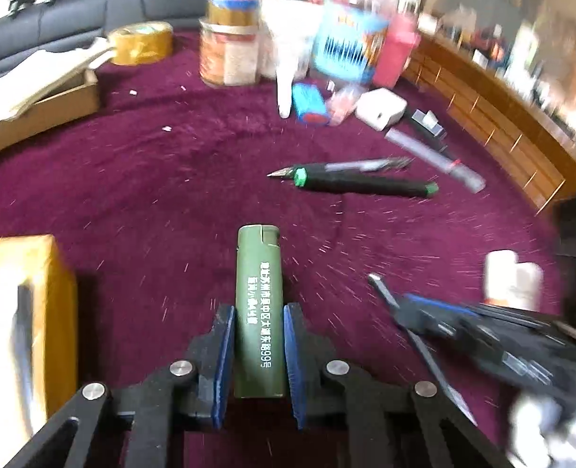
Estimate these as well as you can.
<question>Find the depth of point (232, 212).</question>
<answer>20.8 centimetres</answer>
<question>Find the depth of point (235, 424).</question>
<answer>12.4 centimetres</answer>
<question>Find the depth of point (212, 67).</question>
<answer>31.7 centimetres</answer>
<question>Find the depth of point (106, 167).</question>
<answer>20.9 centimetres</answer>
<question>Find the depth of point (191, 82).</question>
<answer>32.4 centimetres</answer>
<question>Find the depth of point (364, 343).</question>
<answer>16.8 centimetres</answer>
